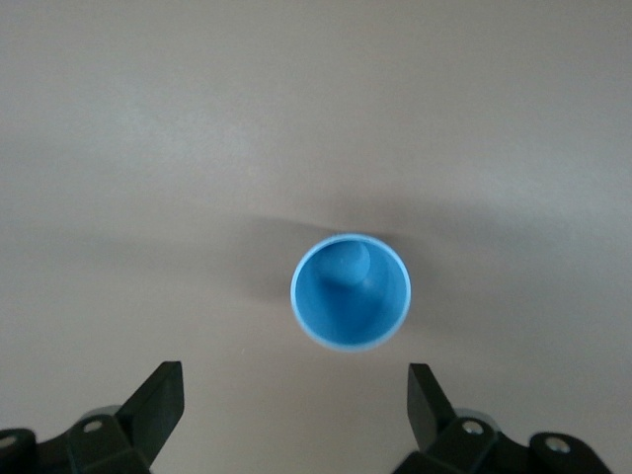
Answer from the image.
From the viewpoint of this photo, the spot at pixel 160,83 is 13.3 inches away.
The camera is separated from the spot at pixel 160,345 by 14.7 inches.
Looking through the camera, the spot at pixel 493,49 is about 13.2 inches away.
